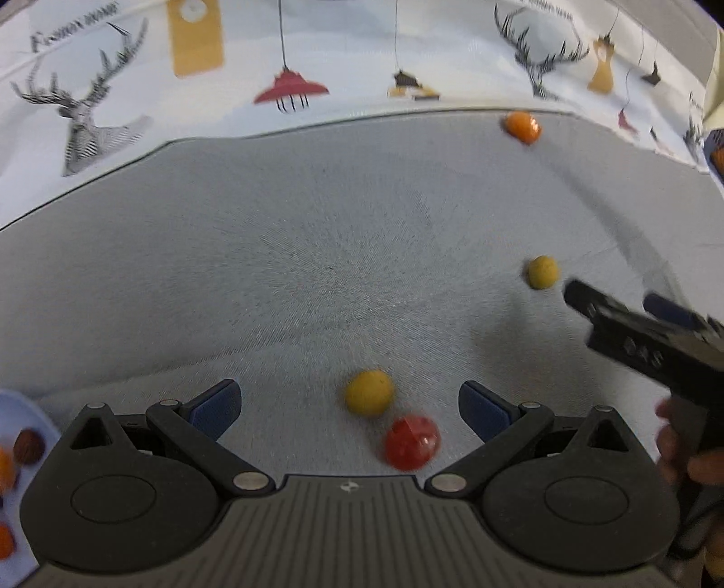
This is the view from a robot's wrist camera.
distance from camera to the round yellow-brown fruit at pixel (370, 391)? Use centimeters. Its depth is about 18.0 centimeters.
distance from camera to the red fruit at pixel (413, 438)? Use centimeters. Its depth is about 16.3 centimeters.
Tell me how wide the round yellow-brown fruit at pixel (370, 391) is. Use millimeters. That'd be about 27 millimeters.
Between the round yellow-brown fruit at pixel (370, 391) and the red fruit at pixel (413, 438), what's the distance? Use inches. Approximately 1.4 inches.
